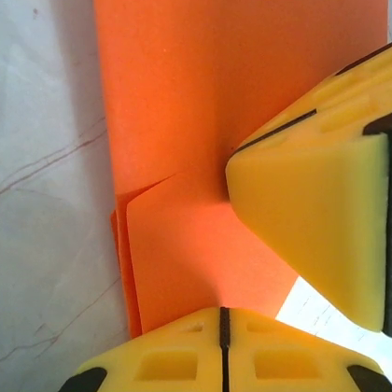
Prompt: What is the up/down distance the TCP must travel in the tool frame to align with the paper at (209, 86)?
Response: up: 0.058 meters

Prompt: How far does the hand have to reach forward to get level with the paper at (209, 86)?
Response: around 0.010 meters

Prompt: left/right distance from the fingertips to the paper at (209, 86)
Response: left: 0.003 meters

